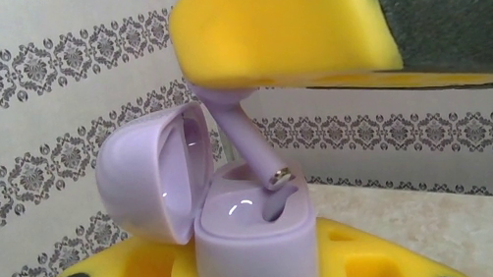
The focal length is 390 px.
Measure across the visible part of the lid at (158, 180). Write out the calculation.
Physical size ≈ 2.5 cm
Edge pixels: (100, 195), (213, 167)
Apparent size = sqrt((213 - 100)^2 + (195 - 167)^2) = 116 px
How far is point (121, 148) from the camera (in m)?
0.070
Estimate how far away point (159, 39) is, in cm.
71.6
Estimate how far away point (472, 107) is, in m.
0.605
